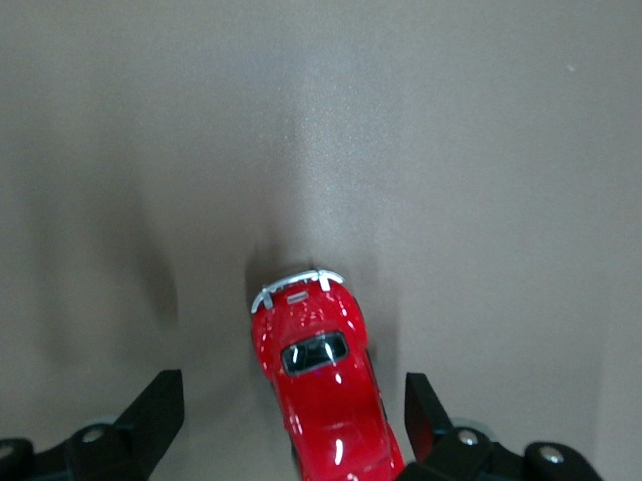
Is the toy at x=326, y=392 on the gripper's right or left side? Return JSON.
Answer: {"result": "right"}
